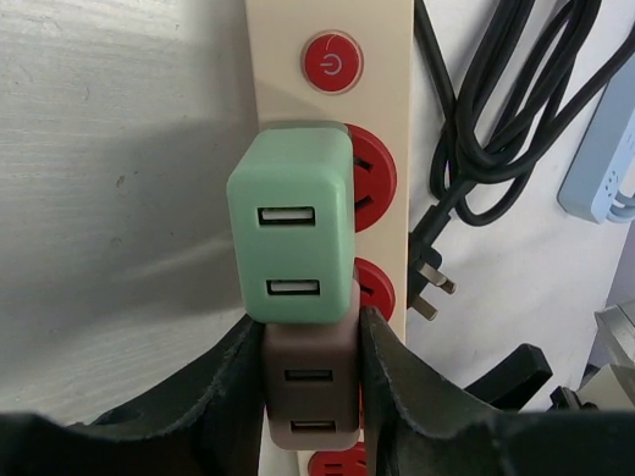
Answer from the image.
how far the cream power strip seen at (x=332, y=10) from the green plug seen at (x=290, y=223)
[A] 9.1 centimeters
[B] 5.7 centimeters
[B]
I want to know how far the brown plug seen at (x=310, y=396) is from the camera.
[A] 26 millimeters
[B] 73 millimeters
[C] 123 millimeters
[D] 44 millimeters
[C]
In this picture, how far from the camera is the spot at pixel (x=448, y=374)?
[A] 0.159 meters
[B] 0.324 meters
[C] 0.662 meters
[B]
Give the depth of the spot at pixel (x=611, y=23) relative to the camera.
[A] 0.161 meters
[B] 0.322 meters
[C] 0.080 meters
[B]
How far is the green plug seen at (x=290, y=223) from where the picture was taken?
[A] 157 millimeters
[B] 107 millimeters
[B]
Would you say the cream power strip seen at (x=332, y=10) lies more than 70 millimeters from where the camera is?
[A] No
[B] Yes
[B]
